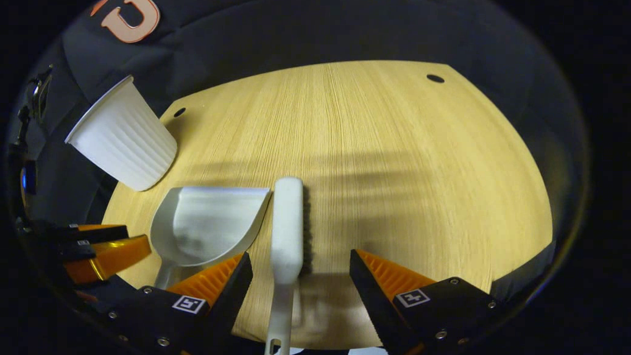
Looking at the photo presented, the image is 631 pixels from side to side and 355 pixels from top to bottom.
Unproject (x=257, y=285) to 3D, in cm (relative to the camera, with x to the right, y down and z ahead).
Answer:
(-5.6, 13.0, 17.0)

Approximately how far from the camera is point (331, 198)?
0.221m

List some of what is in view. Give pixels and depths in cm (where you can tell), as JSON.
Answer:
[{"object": "dustpan", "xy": [206, 224], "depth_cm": 21.5}, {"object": "bin", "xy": [122, 139]}, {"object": "broom", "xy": [287, 234]}]

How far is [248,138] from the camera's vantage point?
29.6 centimetres

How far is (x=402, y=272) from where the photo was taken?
0.099 m

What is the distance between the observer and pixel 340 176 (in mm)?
234

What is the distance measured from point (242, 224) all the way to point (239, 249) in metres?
0.039

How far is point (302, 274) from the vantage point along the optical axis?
0.579ft

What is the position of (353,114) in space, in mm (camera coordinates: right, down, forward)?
(62, -111, 290)

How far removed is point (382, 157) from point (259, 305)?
24.4cm

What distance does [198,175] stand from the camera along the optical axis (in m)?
0.270

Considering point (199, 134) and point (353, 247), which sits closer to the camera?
point (353, 247)

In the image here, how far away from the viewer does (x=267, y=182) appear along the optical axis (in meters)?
0.244

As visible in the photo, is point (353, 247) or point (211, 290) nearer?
point (211, 290)

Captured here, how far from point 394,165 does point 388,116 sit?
102 mm

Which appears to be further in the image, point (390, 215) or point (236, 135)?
point (236, 135)

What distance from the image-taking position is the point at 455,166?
21.6 centimetres

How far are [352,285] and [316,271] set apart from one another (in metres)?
0.041
